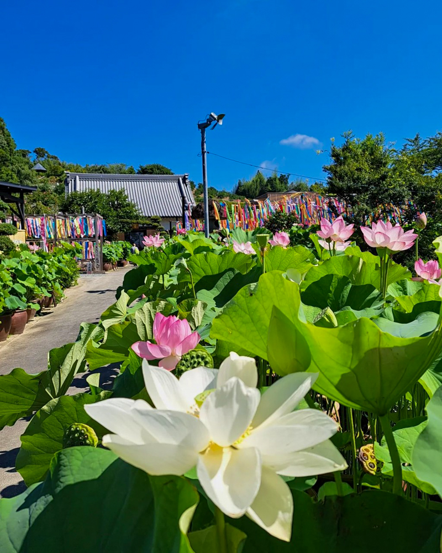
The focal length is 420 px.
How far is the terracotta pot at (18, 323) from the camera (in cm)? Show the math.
Edge pixels: (20, 310), (17, 334)
Real size ≈ 27.2 cm
Apparent size = √((20 - 17)² + (334 - 310)²) = 24 px
Depth = focal length · real size / apparent size = 420 · 27.2 / 24 = 476.0 cm
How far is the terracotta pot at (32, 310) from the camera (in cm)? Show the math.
Edge pixels: (35, 300), (27, 322)
Real size ≈ 29.0 cm
Apparent size = √((35 - 27)² + (322 - 300)²) = 23 px
Depth = focal length · real size / apparent size = 420 · 29.0 / 23 = 529.6 cm
